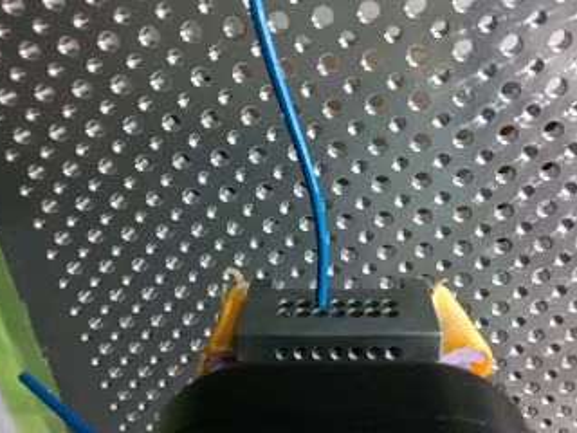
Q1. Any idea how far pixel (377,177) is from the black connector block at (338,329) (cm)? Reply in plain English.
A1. I get 18 centimeters.

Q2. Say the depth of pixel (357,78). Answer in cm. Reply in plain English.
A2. I'd say 25 centimeters.

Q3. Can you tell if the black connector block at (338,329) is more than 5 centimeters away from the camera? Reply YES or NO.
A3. YES

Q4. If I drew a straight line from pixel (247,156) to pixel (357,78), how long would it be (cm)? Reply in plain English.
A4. I'd say 7 centimeters.

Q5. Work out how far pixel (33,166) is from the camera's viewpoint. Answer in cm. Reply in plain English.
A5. 30 centimeters from the camera.

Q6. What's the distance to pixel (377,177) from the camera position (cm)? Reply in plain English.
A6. Somewhere near 28 centimeters.

